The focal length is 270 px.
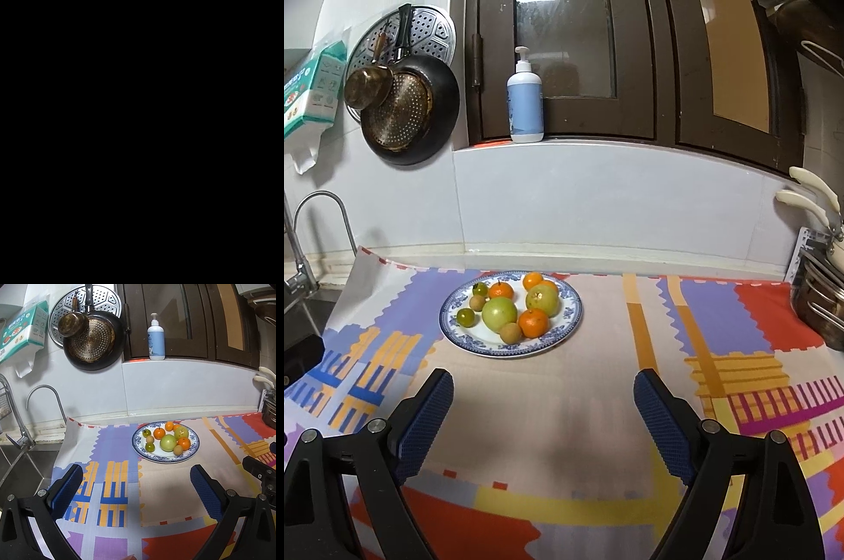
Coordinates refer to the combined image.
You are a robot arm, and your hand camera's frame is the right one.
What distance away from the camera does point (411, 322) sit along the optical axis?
38.1 cm

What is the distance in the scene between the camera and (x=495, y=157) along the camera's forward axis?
1.383ft

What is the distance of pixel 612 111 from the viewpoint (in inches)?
16.78

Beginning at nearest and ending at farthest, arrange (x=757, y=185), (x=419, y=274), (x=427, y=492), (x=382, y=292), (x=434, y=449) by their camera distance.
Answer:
(x=427, y=492) → (x=434, y=449) → (x=757, y=185) → (x=382, y=292) → (x=419, y=274)

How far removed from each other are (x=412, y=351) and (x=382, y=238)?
0.346 m

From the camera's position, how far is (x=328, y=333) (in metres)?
0.353

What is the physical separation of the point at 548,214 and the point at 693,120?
353mm

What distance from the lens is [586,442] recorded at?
22.6 cm

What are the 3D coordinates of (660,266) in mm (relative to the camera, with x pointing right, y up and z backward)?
(185, 27, -484)

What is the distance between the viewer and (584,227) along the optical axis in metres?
0.479

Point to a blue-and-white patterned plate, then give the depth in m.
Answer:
[574, 316], 0.384 m

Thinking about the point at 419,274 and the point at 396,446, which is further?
the point at 419,274

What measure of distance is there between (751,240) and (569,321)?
419mm

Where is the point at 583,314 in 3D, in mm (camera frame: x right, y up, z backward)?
(31, -53, -407)

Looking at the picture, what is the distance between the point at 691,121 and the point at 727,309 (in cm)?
36.6

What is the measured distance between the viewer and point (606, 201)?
0.450 m

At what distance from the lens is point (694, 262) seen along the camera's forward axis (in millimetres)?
480

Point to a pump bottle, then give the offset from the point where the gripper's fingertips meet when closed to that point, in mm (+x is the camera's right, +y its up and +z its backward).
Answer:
[524, 101], offset (-51, 349, -246)

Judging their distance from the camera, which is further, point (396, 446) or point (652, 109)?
point (652, 109)
